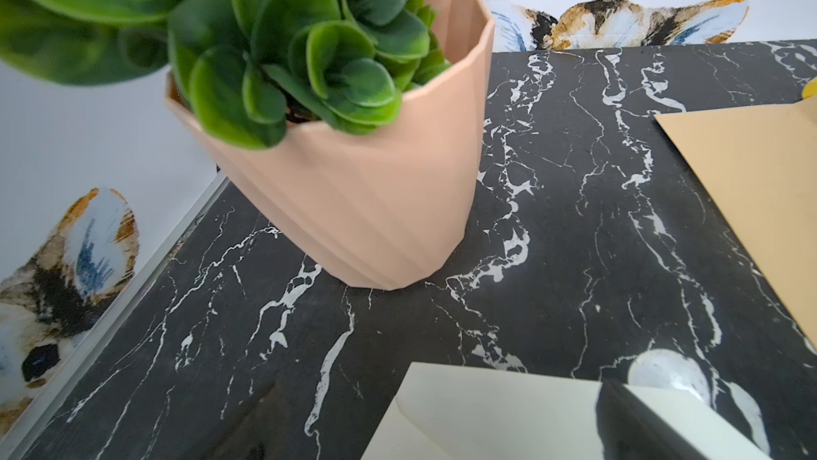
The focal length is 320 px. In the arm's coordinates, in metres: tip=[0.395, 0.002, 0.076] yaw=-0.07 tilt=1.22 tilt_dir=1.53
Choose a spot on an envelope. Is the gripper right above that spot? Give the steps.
Envelope: pixel (485, 439)
Where the gripper would land: (455, 442)
Gap right in the image: about 0.013 m
Gap up in the image: about 0.001 m
Image right, in the arm's axes = (cos(yaw), sin(yaw)) = (cos(-0.07), sin(-0.07)) = (0.998, -0.070)
Image up, in the arm's axes = (-sin(yaw), cos(yaw)) = (0.070, 0.998)
Move = gap right * image right + gap up * image up = 0.013 * (0.998, -0.070) + 0.001 * (0.070, 0.998) = (0.013, 0.000) m
Target = tip + move = (0.395, 0.002) + (0.013, 0.000) = (0.408, 0.002) m
Distance to move = sqrt(0.013^2 + 0.000^2) = 0.013 m
Lined up (within 0.02 m)? 0.013 < 0.02, so yes
